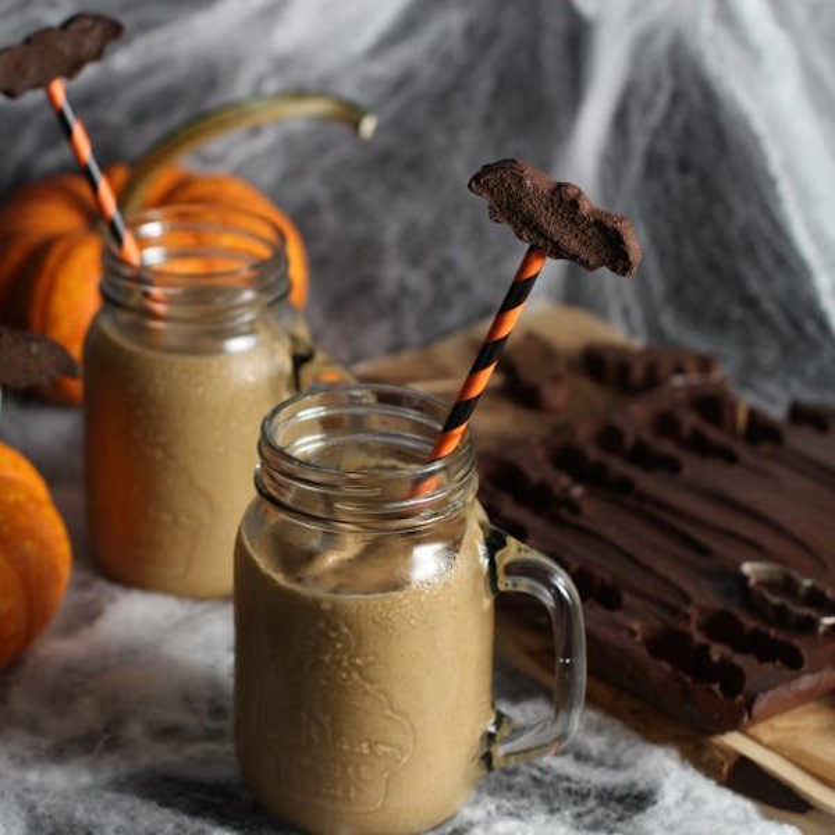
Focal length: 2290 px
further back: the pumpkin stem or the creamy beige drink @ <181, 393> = The pumpkin stem
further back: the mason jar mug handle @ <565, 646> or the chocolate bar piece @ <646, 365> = The chocolate bar piece
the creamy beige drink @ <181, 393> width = 7.5 centimetres
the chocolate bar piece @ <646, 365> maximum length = 6.4 centimetres
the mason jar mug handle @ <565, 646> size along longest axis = 6.8 centimetres
